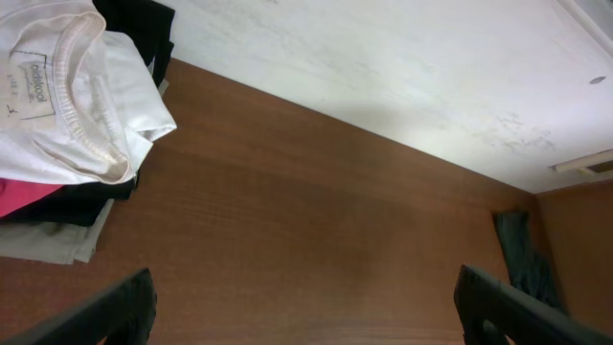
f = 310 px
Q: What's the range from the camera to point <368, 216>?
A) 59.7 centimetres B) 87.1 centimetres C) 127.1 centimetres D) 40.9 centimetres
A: A
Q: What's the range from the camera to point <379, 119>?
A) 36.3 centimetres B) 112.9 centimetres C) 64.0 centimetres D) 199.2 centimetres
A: C
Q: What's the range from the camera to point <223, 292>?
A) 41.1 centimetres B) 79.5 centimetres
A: A
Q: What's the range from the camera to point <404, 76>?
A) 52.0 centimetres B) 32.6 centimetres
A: A
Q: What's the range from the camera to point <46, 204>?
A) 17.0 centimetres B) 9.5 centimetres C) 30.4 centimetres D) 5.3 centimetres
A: C
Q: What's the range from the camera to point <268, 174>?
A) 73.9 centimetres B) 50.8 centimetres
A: B
